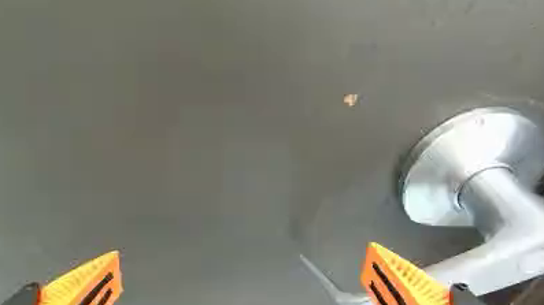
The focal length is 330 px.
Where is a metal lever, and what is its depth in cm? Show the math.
Position in the image: (472, 174)
Edge pixels: (452, 119), (516, 282)
Span in pixels = √((516 - 452)² + (282 - 119)²) = 175 px
Real span ≈ 9.1 cm
Distance = focal length × real span / span in pixels = 330 × 9.1 / 175 = 17.2 cm
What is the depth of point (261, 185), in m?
0.211
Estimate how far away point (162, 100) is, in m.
0.179
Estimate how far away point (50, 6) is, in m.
0.154
